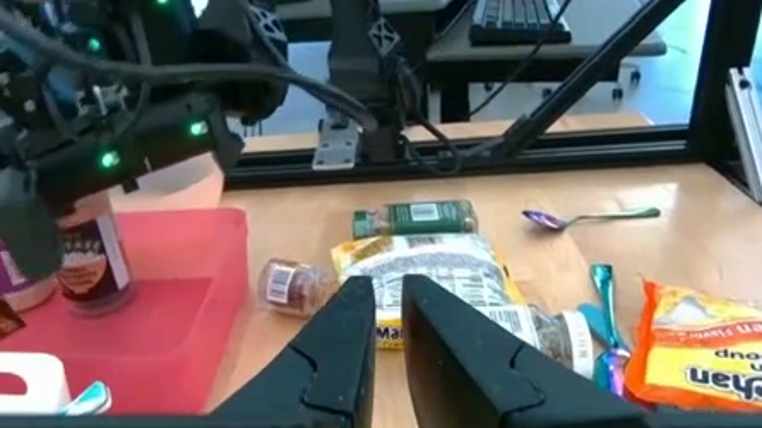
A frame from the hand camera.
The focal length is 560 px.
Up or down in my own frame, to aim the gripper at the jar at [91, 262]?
down
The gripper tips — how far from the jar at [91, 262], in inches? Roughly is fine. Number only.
16
